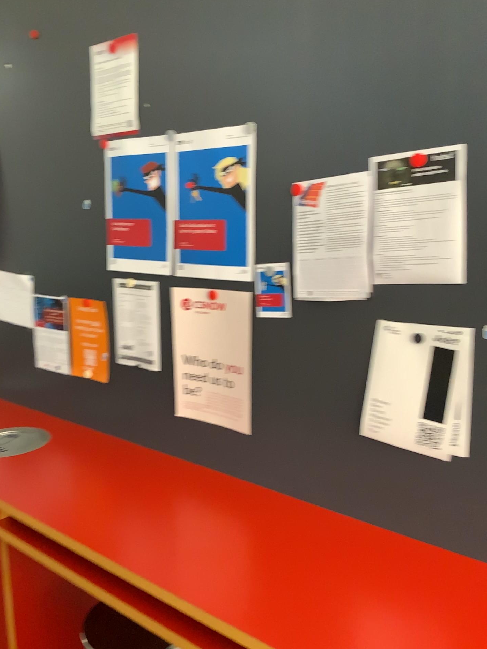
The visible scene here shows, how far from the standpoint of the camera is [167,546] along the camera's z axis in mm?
1302

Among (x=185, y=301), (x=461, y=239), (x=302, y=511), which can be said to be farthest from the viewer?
(x=185, y=301)

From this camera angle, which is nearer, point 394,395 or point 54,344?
point 394,395

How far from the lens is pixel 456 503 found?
1267 mm

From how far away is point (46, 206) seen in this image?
2.00 metres

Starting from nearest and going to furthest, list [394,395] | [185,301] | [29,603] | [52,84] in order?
1. [394,395]
2. [185,301]
3. [29,603]
4. [52,84]

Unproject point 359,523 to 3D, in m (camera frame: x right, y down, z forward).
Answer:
(0.30, 0.51, 1.41)

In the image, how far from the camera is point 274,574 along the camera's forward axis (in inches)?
47.1

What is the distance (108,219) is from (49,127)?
442mm

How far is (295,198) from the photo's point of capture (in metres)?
1.40

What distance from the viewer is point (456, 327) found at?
47.8 inches

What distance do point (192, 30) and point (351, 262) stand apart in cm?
81

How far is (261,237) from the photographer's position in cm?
148

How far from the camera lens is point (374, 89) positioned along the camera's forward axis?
1.25m

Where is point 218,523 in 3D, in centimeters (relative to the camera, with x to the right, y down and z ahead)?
(-6, 51, 141)

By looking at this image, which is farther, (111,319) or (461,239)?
(111,319)

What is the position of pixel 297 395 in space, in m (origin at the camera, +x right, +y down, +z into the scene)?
(0.15, 0.19, 1.48)

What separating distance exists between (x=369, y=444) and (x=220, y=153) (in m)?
0.87

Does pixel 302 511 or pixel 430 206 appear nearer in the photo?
pixel 430 206

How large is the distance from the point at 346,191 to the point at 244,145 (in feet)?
1.09

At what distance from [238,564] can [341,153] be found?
99cm

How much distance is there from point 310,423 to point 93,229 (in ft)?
3.27

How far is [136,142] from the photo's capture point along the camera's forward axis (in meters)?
1.69
